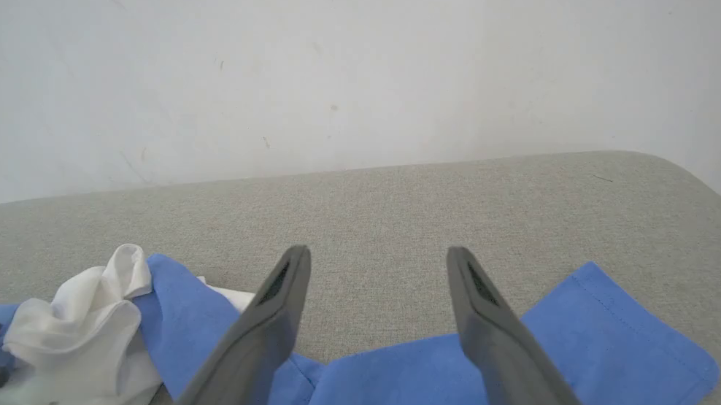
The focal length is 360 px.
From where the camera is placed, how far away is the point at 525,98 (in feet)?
1.75

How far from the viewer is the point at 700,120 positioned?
1.722ft

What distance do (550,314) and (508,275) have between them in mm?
45

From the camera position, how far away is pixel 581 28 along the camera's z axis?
0.47 m

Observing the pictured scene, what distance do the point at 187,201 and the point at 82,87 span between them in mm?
316

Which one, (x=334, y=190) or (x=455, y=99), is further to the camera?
(x=455, y=99)

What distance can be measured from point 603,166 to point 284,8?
45.3 cm

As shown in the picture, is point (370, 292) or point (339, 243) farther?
point (339, 243)

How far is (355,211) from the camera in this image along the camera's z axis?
1.237 ft

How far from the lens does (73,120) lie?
0.62 metres

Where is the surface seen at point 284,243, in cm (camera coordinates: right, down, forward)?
(-7.2, 3.9, 34.5)

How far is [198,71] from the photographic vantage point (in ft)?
1.80

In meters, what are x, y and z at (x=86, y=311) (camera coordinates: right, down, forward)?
(-0.155, 0.062, 0.207)

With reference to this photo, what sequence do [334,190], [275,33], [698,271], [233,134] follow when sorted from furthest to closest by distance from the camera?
1. [233,134]
2. [275,33]
3. [334,190]
4. [698,271]

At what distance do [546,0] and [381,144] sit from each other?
0.987ft

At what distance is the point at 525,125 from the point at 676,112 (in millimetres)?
233

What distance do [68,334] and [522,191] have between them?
385 millimetres

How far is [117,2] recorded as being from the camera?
1.635 feet

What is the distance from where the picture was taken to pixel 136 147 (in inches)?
25.27

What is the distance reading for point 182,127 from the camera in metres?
0.61

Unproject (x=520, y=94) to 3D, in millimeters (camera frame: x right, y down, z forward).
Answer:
(240, -162, 530)

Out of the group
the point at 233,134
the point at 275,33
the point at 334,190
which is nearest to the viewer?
the point at 334,190
